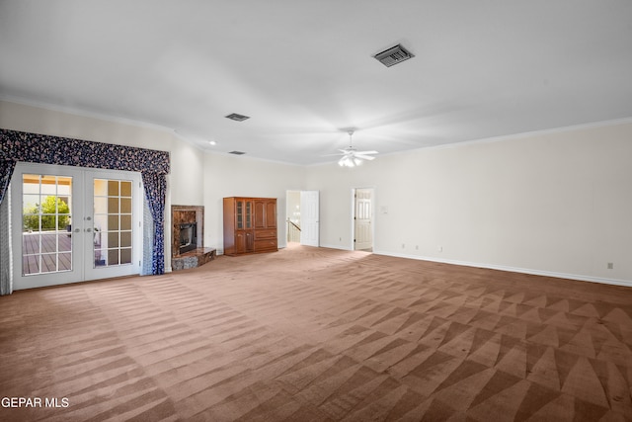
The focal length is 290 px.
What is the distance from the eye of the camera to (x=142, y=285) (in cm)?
504

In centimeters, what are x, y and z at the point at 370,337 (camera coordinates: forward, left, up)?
(300, -57, -131)

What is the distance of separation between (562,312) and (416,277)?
2.28 m

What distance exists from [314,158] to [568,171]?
20.3 feet

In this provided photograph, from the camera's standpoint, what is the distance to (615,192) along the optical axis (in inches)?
206

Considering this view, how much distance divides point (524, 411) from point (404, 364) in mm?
848

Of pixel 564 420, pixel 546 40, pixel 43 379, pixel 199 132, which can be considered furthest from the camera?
pixel 199 132

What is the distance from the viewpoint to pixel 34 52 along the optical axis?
3.12 meters

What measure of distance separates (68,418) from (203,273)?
13.7 ft

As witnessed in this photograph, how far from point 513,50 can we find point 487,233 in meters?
4.59

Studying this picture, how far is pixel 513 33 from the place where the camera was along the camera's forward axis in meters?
2.72

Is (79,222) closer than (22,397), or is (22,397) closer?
(22,397)

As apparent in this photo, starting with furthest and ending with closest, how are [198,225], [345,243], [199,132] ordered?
[345,243] → [198,225] → [199,132]

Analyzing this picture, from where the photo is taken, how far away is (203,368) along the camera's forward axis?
243 centimetres

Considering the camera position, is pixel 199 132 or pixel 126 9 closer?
pixel 126 9

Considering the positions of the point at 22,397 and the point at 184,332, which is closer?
the point at 22,397

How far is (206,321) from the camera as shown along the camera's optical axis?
343 centimetres

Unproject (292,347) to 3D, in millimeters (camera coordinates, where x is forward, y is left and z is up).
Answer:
(2787, 223, -1311)

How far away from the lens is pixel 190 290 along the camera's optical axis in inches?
187

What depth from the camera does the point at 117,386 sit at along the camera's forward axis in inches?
85.5

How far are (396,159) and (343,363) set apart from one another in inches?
262

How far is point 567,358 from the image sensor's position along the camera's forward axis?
264cm

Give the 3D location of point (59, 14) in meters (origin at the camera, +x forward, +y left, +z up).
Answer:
(2.51, 2.22, 1.70)
